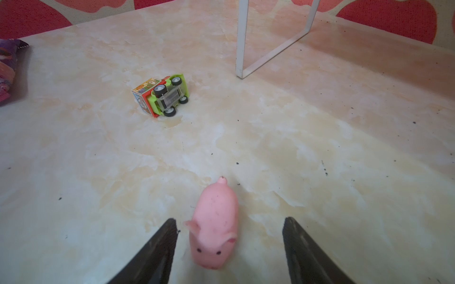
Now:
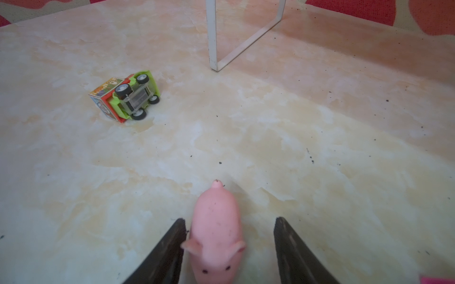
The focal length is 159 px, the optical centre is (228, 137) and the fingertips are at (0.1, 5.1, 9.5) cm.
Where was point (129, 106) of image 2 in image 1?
[163, 103]
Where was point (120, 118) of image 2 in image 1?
[154, 113]
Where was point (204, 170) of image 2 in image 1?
[222, 167]
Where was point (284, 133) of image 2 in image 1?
[300, 143]
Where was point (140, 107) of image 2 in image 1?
[171, 106]
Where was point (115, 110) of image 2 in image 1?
[151, 106]
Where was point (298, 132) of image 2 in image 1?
[315, 144]
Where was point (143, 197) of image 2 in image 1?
[168, 184]
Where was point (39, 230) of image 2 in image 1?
[87, 198]
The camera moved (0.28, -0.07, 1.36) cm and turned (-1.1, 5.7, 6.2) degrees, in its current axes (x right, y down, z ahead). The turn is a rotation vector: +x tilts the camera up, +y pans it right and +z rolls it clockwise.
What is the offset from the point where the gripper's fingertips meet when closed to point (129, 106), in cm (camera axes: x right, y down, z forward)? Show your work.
Same point in image 1: (163, 103)
Lens distortion: small
With the camera's turn undone = (163, 103) rotated by (1.1, -5.7, -6.2) degrees = (140, 107)
Shift in x = 140 − 129 = 11 px
Pixels from centre = 140 − 228 = -88 px
Depth = (focal length × move right − pixels from centre × move ahead) ÷ shift = (159 × 0.28 − (-88) × 1.36) ÷ 11 = (44.52 − (-119.68)) ÷ 11 = 164.2 ÷ 11 = 14.9 cm
Right of the camera ≈ -9.3 cm
Down from the camera ≈ -2.7 cm
From the fingertips = (right, down, depth) − fingertips = (-9.3, -2.7, 14.9) − (0.1, 5.1, 9.5) = (-9.4, -7.8, 5.4) cm
Would closing now pinch that exact spot? no
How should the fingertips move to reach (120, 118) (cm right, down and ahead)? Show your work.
Same point in image 1: (154, 113)
Lens distortion: small
With the camera's turn undone = (154, 113) rotated by (1.1, -5.7, -6.2) degrees = (131, 118)
Shift in x = 131 − 120 = 11 px
Pixels from centre = 131 − 228 = -97 px
Depth = (focal length × move right − pixels from centre × move ahead) ÷ shift = (159 × 0.28 − (-97) × 1.36) ÷ 11 = (44.52 − (-131.92)) ÷ 11 = 176.44 ÷ 11 = 16.0 cm
Right of the camera = (x − centre x) × depth ÷ focal length = (120 − 228) × 16.0 ÷ 159 = -10.9 cm
Down from the camera = (y − centre y) × depth ÷ focal length = (118 − 137) × 16.0 ÷ 159 = -1.9 cm
From the fingertips = (right, down, depth) − fingertips = (-10.9, -1.9, 16.0) − (0.1, 5.1, 9.5) = (-11.0, -7.0, 6.5) cm
Would closing now pinch that exact spot? no
